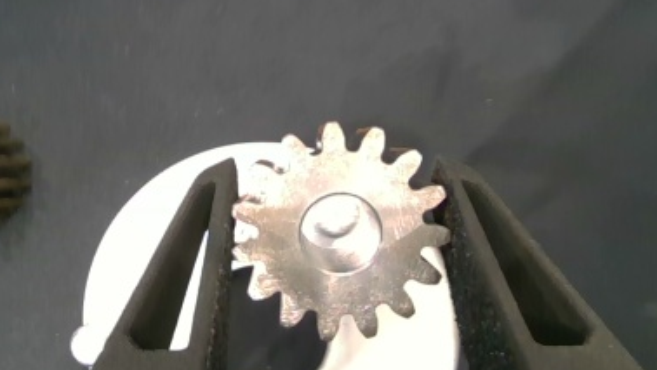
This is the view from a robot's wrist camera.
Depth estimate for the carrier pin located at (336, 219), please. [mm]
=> 109
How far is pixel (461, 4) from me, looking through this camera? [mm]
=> 201
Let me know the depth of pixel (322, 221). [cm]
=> 10.9
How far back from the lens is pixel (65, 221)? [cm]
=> 21.2
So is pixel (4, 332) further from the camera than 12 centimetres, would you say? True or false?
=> True.
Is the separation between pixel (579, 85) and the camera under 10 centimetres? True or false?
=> False.
